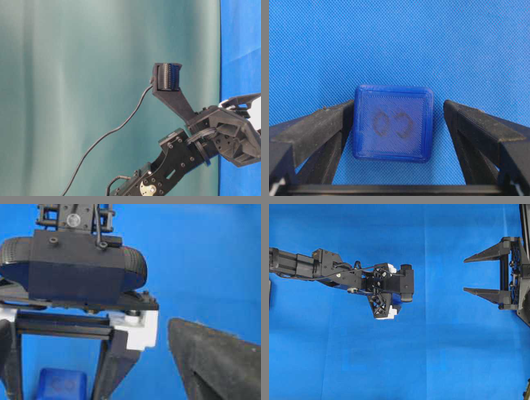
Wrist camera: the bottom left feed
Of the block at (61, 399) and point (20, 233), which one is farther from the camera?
point (20, 233)
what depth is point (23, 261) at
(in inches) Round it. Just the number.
11
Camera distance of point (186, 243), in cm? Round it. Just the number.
68
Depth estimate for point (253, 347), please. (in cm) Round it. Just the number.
12
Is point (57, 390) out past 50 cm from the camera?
Nope
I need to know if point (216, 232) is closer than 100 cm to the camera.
Yep
